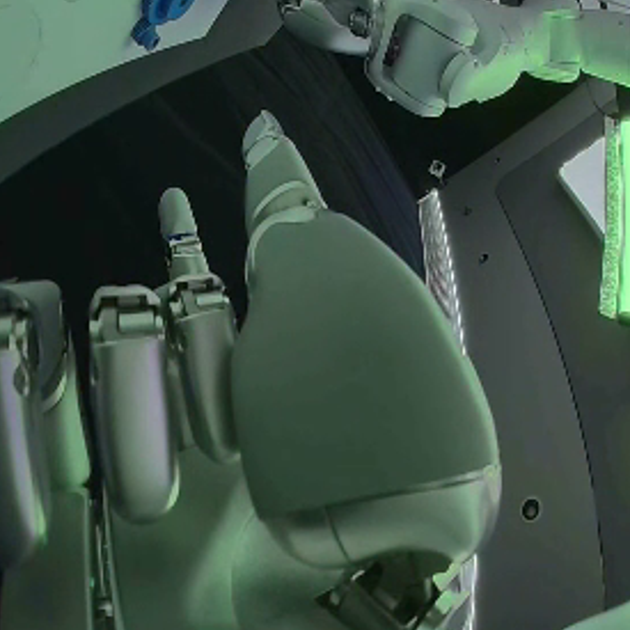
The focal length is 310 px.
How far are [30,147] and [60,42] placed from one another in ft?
0.363

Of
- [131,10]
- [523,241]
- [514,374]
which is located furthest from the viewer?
[523,241]

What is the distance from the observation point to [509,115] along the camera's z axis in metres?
2.188

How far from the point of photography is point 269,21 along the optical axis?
21.02 inches

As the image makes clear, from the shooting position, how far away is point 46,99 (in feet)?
0.523

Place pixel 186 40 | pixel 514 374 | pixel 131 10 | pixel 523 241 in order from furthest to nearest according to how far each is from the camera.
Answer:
pixel 523 241 > pixel 514 374 > pixel 186 40 > pixel 131 10

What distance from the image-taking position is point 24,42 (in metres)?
0.094

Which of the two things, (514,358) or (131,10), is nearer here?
(131,10)

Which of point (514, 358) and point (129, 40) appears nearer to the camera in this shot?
point (129, 40)

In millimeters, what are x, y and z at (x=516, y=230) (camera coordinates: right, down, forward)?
(1296, -378, 1738)

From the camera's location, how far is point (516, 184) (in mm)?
1931

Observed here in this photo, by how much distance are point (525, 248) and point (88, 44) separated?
2070 millimetres

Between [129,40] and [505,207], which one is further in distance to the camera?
[505,207]

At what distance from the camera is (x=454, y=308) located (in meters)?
1.746

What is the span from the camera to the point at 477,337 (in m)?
1.548

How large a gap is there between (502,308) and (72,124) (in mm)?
1840

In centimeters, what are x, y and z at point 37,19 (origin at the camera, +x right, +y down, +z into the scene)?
(-15.5, -13.2, 9.2)

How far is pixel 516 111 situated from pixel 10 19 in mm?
3113

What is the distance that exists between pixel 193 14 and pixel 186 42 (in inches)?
2.71

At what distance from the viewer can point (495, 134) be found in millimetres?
2266

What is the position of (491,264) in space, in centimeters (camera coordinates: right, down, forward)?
(108.0, -21.0, 173.5)

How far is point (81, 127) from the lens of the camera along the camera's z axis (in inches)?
9.45

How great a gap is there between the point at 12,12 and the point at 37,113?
11.3cm
